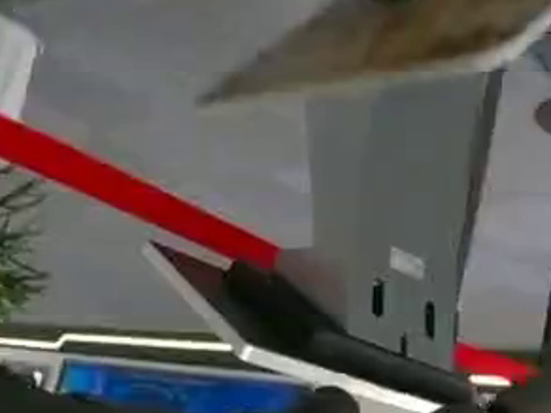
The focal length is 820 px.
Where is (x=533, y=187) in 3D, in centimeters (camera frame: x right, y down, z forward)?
(90.2, -6.8, 276.6)

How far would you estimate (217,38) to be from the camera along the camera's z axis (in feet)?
7.98

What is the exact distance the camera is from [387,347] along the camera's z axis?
0.99 meters

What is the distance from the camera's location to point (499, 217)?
3097 mm

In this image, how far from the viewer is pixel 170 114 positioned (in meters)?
3.03

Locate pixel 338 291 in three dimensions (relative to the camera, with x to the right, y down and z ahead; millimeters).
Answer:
(80, 104, 996)

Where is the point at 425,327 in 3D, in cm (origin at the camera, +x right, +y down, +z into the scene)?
(19.7, 15.8, 104.9)

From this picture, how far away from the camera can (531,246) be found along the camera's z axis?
329.3 cm

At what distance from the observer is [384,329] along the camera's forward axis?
0.99m

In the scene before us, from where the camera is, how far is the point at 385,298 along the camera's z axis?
39.99 inches

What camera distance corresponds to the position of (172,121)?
10.166ft

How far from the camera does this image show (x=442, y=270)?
1.11 meters
